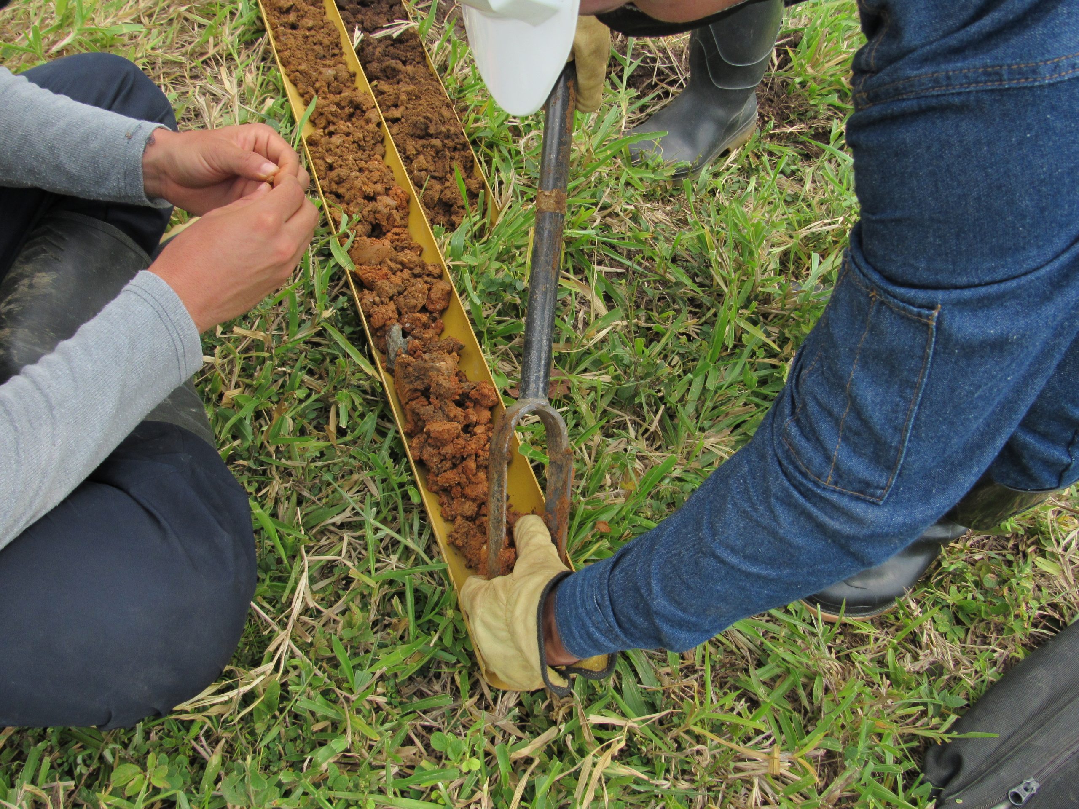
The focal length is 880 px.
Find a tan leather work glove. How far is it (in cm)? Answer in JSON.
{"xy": [521, 616], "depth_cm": 70.9}
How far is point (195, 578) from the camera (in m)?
0.667
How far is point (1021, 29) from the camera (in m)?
0.481
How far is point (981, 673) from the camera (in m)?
0.865
